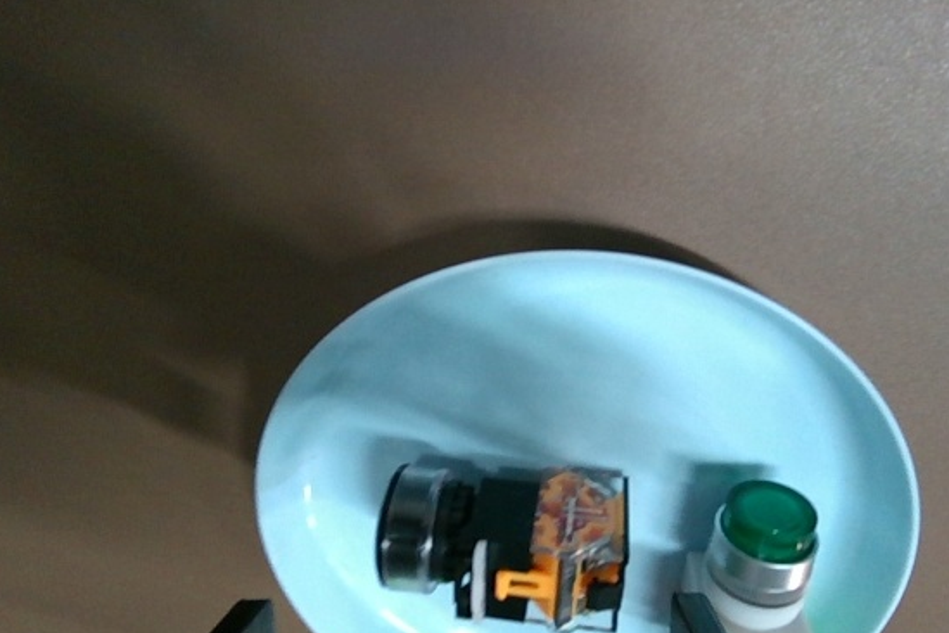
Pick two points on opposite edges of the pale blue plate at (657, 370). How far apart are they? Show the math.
Actual size ~ 17.8 cm
Edges: (258, 501), (917, 501)
Size in pixels = 917 - 258 = 659 px
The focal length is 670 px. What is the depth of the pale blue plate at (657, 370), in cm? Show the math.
Depth = focal length * actual size / size in pixels = 670 * 17.8 / 659 = 18.1 cm
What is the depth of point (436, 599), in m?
0.224
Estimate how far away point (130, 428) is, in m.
0.206
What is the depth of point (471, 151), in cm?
15.5
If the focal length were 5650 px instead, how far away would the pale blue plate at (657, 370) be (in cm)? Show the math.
Depth = focal length * actual size / size in pixels = 5650 * 17.8 / 659 = 152.6 cm
